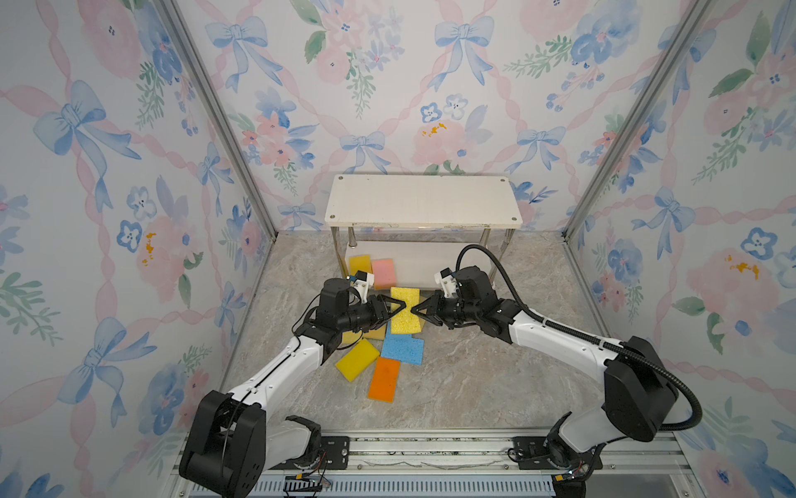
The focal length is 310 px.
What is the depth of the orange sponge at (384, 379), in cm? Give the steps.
Real span ≈ 11.9 cm
Edge pixels: (380, 401), (388, 357)
Apparent span = sqrt((388 - 380)^2 + (401 - 357)^2) = 45 px
Distance from the camera = focal length * real span / apparent span = 310 * 11.9 / 45 = 82.0 cm
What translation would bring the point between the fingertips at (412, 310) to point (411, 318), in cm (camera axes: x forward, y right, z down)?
-1.6, -0.4, 1.9
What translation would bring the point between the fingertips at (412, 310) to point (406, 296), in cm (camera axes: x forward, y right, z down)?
1.1, -1.5, -3.6
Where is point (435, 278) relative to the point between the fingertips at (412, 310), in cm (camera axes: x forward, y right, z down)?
-0.3, 5.9, -8.5
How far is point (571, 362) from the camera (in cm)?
52.2
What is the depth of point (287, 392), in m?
0.516
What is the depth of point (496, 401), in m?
0.839
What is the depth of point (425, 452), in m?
0.769
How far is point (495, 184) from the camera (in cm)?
87.5
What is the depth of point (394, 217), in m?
0.783
